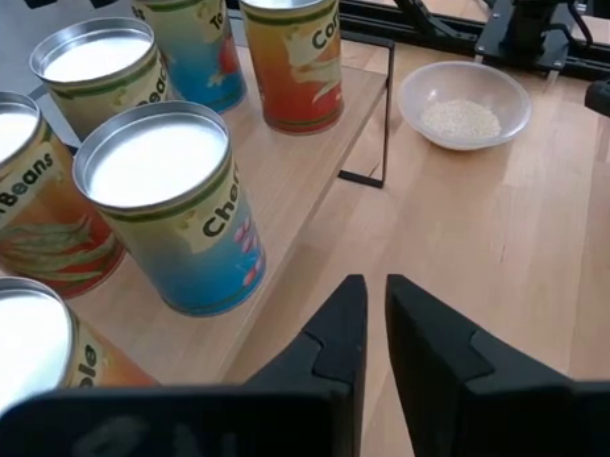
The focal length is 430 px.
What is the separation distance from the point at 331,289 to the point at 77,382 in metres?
0.29

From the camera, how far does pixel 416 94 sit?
535mm

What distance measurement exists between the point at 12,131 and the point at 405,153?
0.41 metres

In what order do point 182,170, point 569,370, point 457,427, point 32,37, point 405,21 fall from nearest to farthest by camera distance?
point 457,427 < point 182,170 < point 569,370 < point 405,21 < point 32,37

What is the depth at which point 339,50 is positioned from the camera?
0.30 metres

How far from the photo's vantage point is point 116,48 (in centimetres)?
25.6

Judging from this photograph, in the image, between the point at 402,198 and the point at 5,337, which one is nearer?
the point at 5,337

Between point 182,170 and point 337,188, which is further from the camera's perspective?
point 337,188

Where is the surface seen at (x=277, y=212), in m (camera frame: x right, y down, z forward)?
(-0.018, -0.011, 0.287)

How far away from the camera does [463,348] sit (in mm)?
66

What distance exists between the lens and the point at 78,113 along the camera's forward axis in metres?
0.25

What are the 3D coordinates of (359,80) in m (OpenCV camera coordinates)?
(0.048, -0.130, 0.372)

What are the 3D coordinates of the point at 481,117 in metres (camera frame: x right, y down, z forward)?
(0.226, -0.142, 0.528)

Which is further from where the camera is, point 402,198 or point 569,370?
point 402,198

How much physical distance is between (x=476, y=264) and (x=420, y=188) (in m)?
0.11

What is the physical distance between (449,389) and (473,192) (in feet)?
1.46

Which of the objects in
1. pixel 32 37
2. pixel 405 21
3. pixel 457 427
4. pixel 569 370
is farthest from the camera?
pixel 32 37

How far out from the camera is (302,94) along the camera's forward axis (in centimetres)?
30.7

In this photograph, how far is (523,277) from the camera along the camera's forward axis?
400 mm

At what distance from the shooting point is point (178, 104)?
21.0 centimetres

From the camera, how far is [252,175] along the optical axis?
31.0 cm

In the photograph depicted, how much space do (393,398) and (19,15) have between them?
3.28 m

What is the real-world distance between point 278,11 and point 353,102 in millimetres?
111
